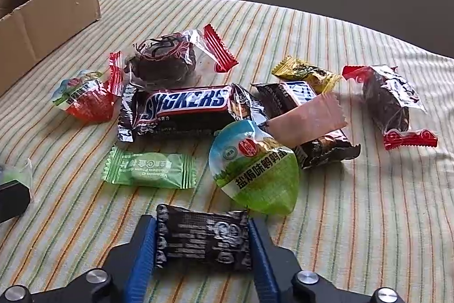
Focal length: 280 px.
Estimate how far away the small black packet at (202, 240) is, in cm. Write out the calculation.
True size ≈ 2.2 cm
Edges: (202, 263), (204, 212)
Size in pixels = √((204 − 202)² + (263 − 212)²) = 51 px
Depth = focal length × true size / size in pixels = 280 × 2.2 / 51 = 12.1 cm
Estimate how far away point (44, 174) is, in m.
0.14
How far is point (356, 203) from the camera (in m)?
0.13
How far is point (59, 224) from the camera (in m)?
0.13
